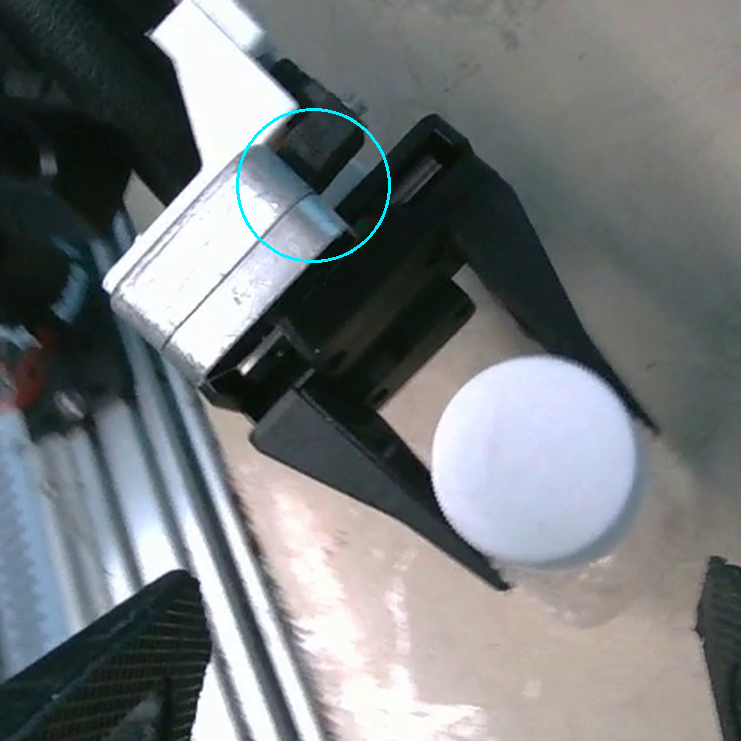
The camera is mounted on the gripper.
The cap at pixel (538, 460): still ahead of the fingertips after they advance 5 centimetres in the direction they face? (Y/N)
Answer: N
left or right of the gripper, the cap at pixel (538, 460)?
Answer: right
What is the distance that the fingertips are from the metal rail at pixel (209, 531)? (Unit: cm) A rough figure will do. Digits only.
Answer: 31
